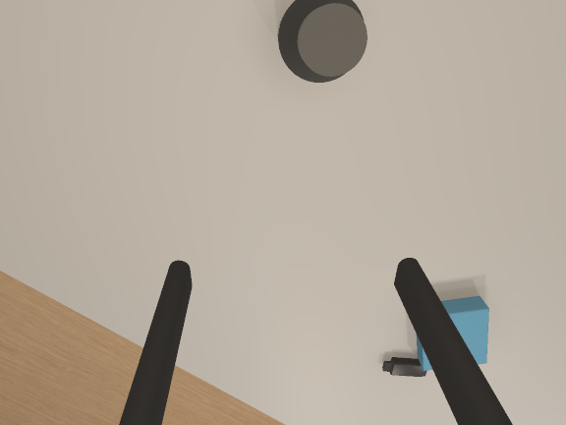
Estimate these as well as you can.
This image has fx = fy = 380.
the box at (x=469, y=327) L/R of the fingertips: right
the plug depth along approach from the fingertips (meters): 0.194
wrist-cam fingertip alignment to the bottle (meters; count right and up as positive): [0.018, 0.058]
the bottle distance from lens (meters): 0.166
